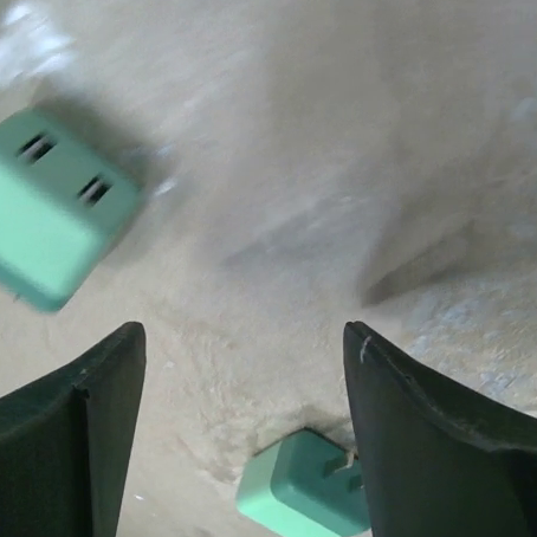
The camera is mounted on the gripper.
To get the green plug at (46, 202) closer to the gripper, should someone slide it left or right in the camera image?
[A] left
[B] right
[B] right
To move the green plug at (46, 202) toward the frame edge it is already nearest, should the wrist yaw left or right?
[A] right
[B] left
[A] right
